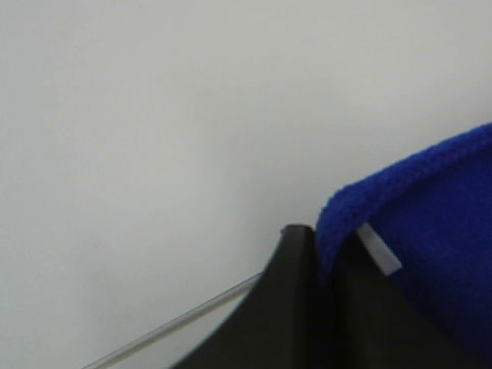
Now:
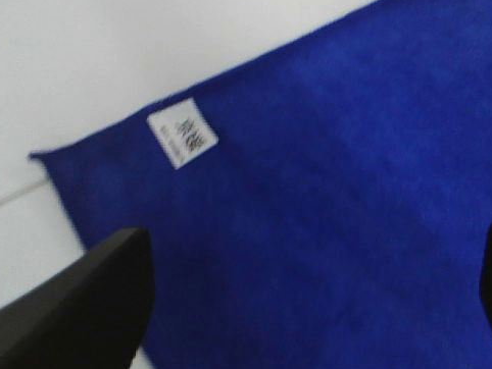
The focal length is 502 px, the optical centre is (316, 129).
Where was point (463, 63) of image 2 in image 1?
out of view
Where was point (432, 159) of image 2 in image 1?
out of view
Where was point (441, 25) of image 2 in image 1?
out of view
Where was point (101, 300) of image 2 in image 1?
on the gripper
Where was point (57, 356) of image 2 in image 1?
on the gripper
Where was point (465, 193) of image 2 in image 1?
out of view
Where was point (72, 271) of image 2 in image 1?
on the gripper
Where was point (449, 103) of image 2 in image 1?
out of view
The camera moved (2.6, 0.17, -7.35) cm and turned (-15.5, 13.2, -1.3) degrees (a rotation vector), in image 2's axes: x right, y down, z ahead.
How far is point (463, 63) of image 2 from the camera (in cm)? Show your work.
In image 1: out of view, so can't triangulate
Depth ≈ 29.8 cm
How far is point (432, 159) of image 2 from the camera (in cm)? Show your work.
In image 1: out of view, so can't triangulate
Depth ≈ 27.7 cm
